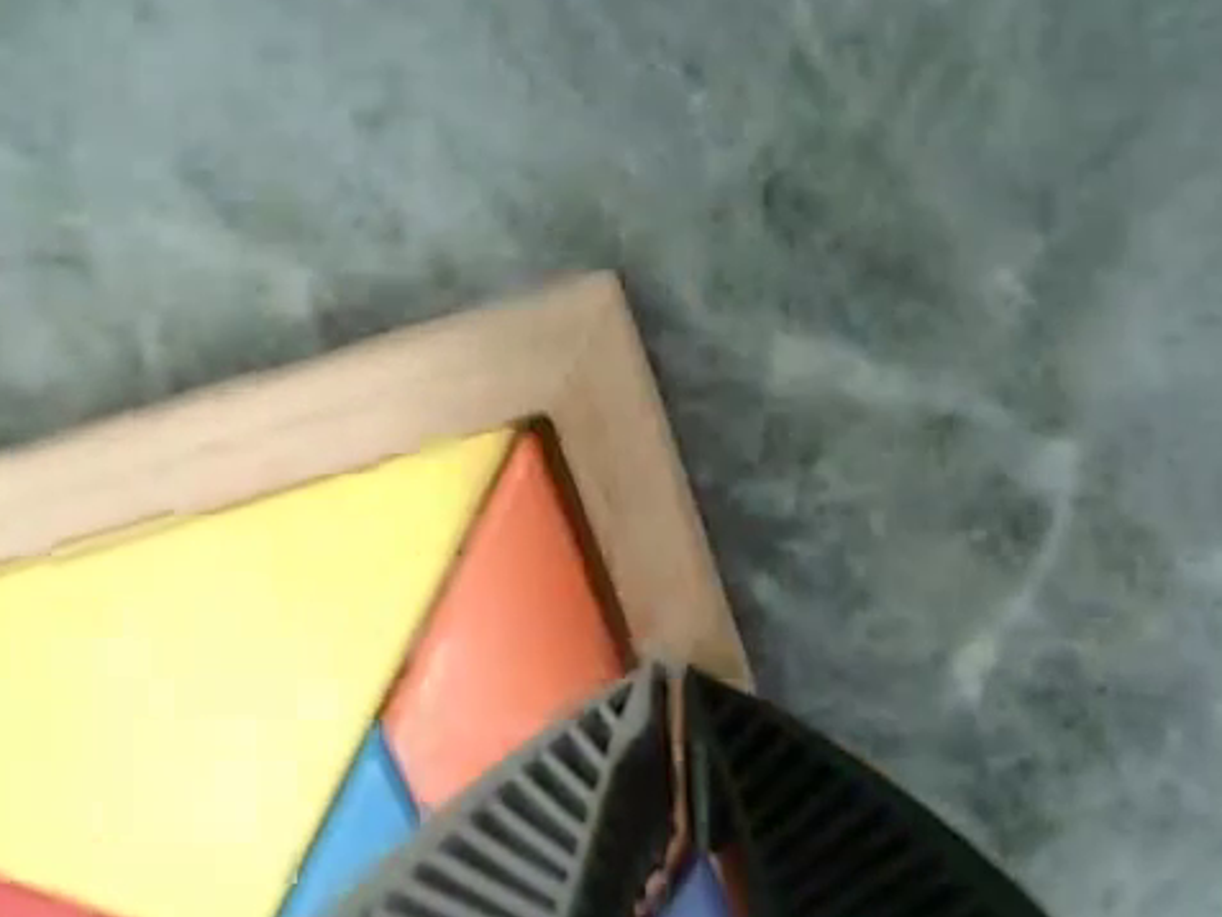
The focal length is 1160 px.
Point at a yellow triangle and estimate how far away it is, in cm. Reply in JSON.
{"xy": [178, 685], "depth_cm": 11.9}
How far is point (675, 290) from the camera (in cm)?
10.9
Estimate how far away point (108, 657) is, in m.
0.118
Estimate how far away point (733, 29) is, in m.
0.101
